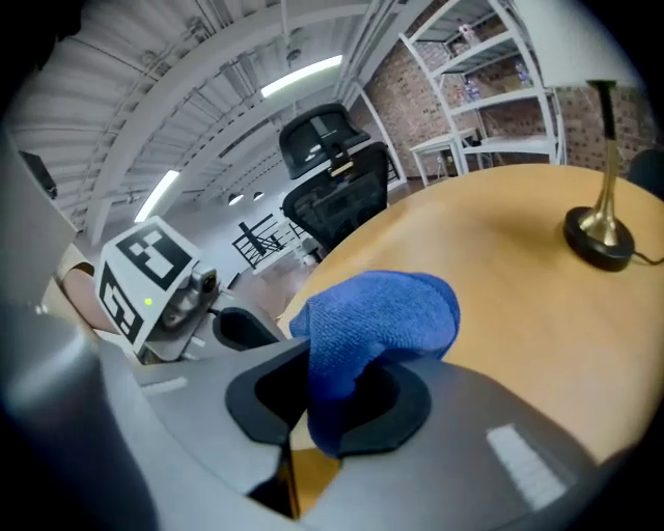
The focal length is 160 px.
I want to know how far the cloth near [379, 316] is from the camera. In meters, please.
approx. 0.08 meters
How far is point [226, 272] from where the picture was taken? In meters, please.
approx. 4.12 meters
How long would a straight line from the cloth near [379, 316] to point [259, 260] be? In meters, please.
approx. 4.27 meters
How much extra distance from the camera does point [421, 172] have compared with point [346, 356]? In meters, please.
approx. 1.96 meters
